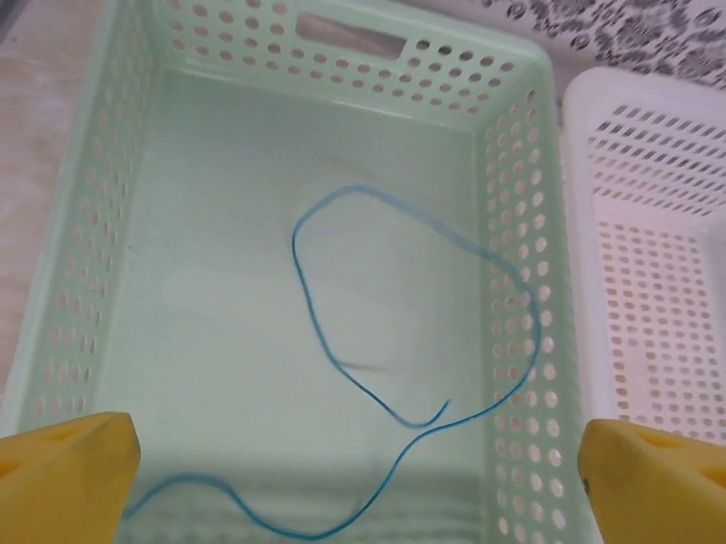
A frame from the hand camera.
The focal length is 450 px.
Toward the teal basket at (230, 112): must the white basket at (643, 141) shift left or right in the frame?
left
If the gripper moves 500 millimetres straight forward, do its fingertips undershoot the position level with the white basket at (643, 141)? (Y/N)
N
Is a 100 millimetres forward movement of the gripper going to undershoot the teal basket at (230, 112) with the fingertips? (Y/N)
Y
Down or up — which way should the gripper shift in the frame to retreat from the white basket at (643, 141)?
down
